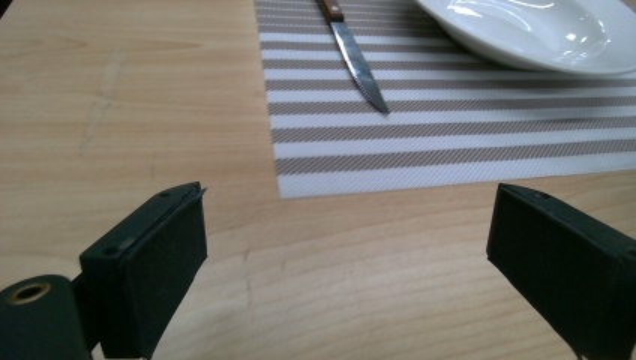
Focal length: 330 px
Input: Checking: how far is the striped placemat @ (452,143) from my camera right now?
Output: 21.8 cm
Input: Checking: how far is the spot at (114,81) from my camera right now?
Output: 21.1 cm
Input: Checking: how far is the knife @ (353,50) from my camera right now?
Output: 26.4 cm
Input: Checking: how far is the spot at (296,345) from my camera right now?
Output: 13.5 cm
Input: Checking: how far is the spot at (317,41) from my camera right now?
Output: 26.8 cm
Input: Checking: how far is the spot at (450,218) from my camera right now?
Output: 18.2 cm
